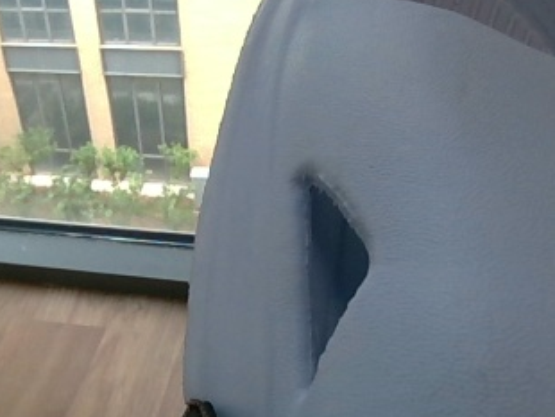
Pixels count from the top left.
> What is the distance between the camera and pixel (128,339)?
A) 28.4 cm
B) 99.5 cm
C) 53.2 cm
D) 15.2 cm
B
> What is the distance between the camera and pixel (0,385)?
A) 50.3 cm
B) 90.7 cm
B
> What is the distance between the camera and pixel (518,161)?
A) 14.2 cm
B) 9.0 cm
B
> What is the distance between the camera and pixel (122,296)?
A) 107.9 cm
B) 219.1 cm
A
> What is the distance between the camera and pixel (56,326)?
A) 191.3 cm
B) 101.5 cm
B
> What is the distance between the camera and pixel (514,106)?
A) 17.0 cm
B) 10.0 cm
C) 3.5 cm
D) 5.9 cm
B
